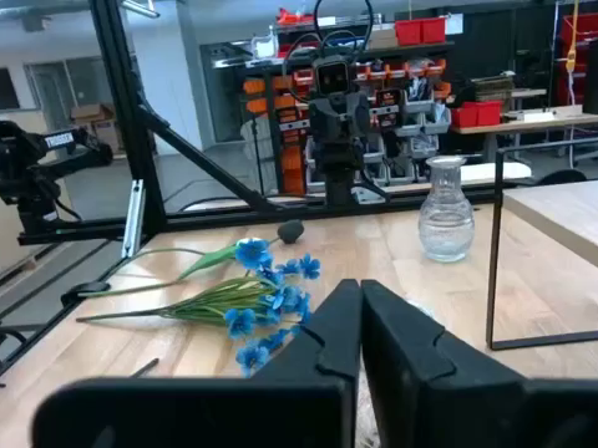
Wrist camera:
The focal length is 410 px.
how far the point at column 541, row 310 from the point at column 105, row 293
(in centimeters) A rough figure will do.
Straight line: 54 cm.
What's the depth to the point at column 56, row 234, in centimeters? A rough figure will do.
Approximately 80 cm.
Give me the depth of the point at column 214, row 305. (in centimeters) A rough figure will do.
The point at column 214, row 305 sits about 44 cm away.
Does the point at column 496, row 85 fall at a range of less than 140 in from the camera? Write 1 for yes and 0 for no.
1
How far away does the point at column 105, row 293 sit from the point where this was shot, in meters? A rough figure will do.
Its depth is about 0.56 m.
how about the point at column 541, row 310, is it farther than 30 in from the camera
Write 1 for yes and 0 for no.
0
